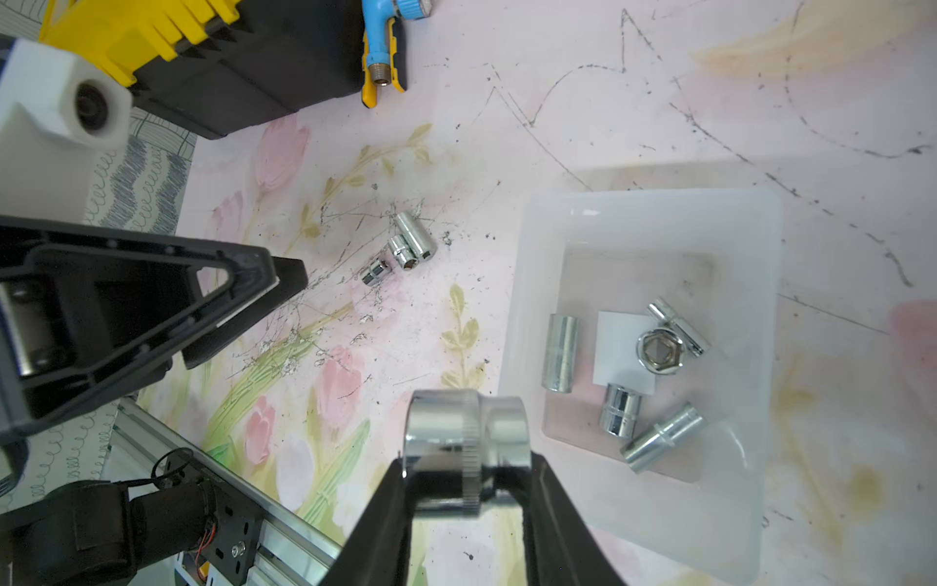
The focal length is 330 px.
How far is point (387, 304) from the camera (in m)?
0.31
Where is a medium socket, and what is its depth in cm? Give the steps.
Position in the image: (411, 228)
Edges: (400, 212), (430, 258)
Apparent size = sqrt((430 - 400)^2 + (258 - 212)^2) = 55 px
Actual size ≈ 5.0 cm
Depth = focal length * actual size / apparent size = 330 * 5.0 / 55 = 30.0 cm
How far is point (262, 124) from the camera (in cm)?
46.9
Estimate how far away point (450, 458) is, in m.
0.08
